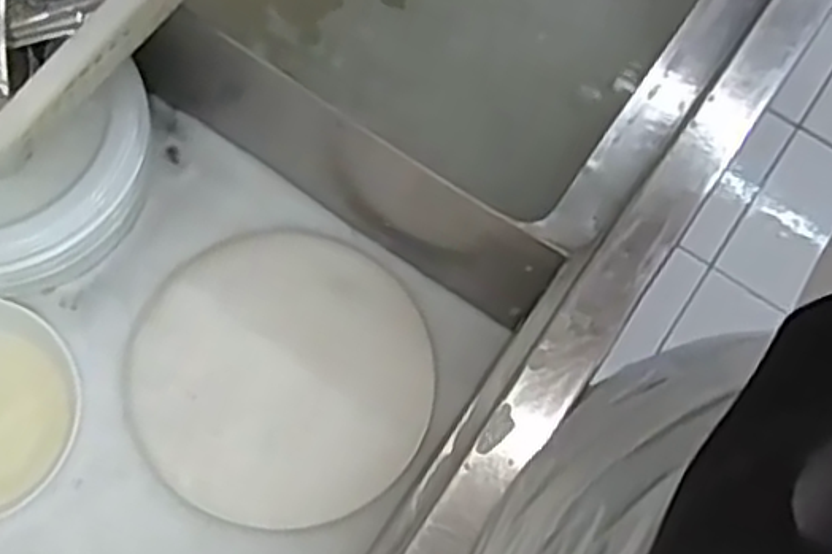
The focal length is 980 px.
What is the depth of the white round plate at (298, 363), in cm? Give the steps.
Opposite edges: (123, 380), (435, 380)
Actual size ≈ 23.3 cm
Size in the image = 435 - 123 = 312 px
Depth = focal length × actual size / size in the image = 980 × 23.3 / 312 = 73.2 cm
